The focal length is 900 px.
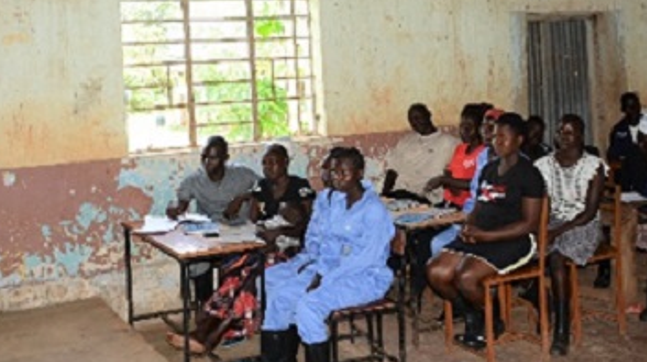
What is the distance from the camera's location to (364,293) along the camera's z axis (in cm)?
461

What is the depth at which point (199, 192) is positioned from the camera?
6.11 metres

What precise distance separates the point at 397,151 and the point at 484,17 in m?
1.60

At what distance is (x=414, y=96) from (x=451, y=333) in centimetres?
286

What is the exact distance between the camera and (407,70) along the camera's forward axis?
25.2 ft

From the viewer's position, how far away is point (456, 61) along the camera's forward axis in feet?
26.0

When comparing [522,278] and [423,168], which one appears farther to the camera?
[423,168]

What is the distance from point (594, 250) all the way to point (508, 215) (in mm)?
664

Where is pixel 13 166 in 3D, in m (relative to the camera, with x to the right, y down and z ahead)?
(-2.15, -0.10, 6.26)

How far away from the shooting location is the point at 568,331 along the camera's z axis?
5.24 m

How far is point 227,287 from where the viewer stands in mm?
5324

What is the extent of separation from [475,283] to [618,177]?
9.61 feet

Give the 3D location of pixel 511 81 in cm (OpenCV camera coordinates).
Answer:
(172, -91, 825)

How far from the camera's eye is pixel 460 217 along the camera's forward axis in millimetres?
5473

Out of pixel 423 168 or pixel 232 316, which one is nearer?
pixel 232 316

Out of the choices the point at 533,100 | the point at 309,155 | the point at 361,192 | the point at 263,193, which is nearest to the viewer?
the point at 361,192

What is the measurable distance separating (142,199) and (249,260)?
1.70 m

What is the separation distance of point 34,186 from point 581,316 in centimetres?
378

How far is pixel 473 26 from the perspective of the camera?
26.2ft

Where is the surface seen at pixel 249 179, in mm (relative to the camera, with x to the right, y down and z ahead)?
(-507, -13, 6146)

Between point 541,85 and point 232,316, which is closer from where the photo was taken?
point 232,316

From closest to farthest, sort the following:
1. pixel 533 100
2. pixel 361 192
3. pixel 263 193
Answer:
1. pixel 361 192
2. pixel 263 193
3. pixel 533 100

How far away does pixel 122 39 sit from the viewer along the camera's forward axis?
260 inches
